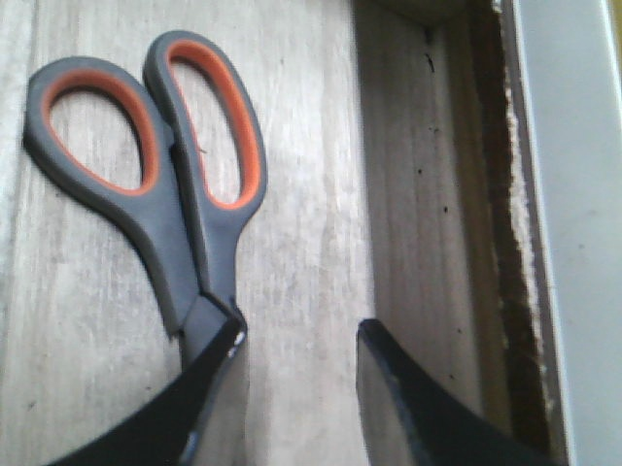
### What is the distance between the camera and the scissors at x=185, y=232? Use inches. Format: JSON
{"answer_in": 6.6}

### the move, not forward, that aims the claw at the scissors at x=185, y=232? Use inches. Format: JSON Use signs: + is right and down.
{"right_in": -1.8, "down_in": -0.3}

